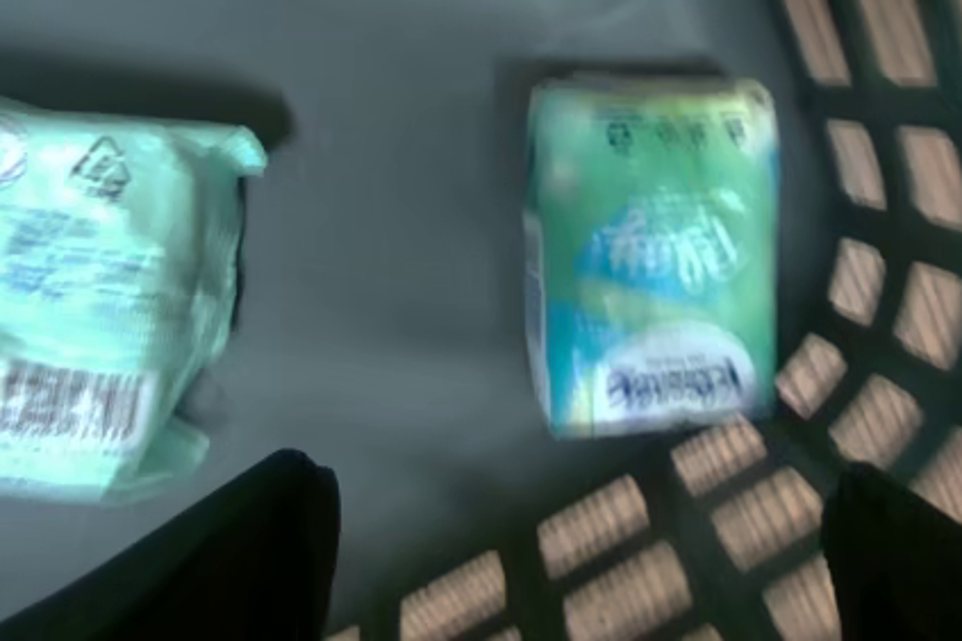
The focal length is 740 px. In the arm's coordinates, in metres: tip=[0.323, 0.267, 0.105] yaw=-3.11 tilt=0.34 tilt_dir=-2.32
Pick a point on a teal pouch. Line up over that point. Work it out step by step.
Teal pouch: at (44, 221)
Where the gripper would land: (486, 298)
Offset right in the picture ≈ -0.083 m
Offset up in the picture ≈ 0.026 m
Picture right, in the arm's axes = (cos(yaw), sin(yaw)) = (cos(-3.11), sin(-3.11)) = (-1.000, -0.032)
Picture up, in the arm's axes = (-sin(yaw), cos(yaw)) = (0.032, -1.000)
Move = offset right × picture right + offset up × picture up = -0.083 × (-1.000, -0.032) + 0.026 × (0.032, -1.000) = (0.084, -0.023) m
New position = tip + move = (0.323, 0.267) + (0.084, -0.023) = (0.407, 0.244) m
Distance to move = √(0.084² + (-0.023)²) = 0.087 m
Lined up before the move (within 0.02 m)? 0.087 ≥ 0.02, so no
